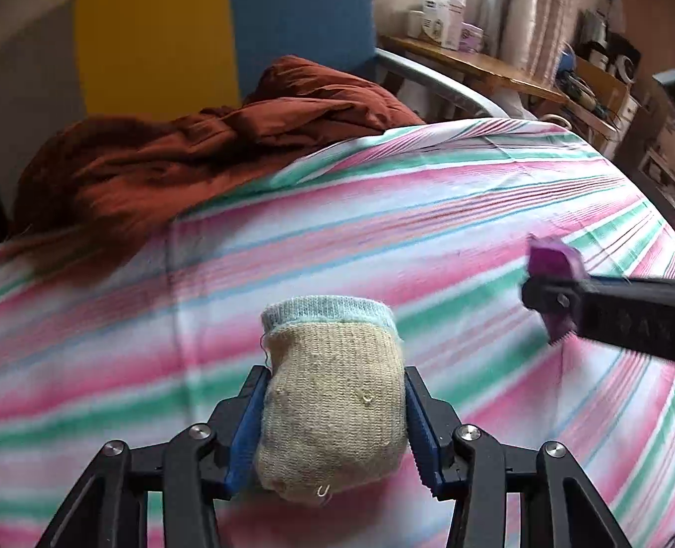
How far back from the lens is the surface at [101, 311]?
144 millimeters
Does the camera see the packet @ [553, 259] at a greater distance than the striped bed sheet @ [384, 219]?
no
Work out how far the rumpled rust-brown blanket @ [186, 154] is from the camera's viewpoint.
182 millimeters
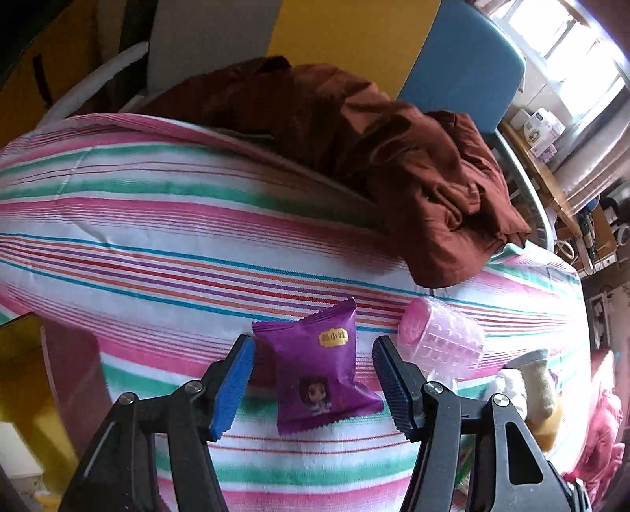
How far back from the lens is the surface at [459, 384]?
158 millimeters
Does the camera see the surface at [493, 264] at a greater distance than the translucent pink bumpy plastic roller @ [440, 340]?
yes
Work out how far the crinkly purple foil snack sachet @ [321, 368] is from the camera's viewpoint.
105 millimeters
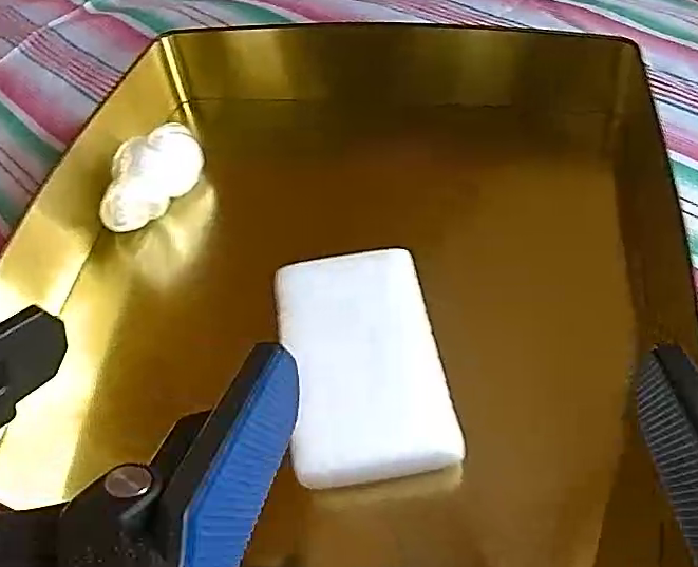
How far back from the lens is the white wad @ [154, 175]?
311 millimeters
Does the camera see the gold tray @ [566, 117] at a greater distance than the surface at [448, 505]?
yes
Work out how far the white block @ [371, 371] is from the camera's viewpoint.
234 millimeters
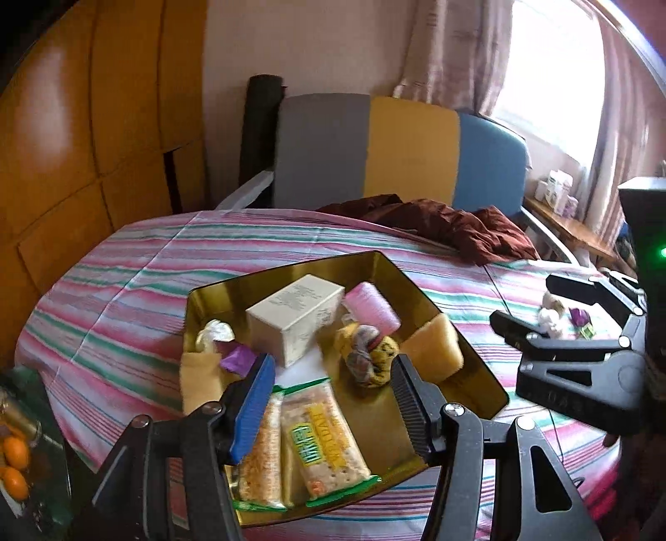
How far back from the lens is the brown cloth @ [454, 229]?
458 millimeters
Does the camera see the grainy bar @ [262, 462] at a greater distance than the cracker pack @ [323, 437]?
no
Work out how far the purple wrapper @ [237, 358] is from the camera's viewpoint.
215 millimeters
